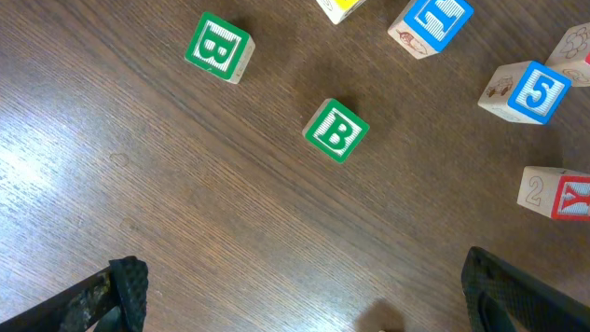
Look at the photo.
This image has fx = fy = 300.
**From the camera's viewpoint, is the point at [325, 259] closer in than the point at [308, 47]? Reply YES or NO.**
NO.

**Estimate the distance from the camera to the point at [567, 34].**
20.4 cm.

**Depth to the point at [289, 88], please.**
21.3 cm.

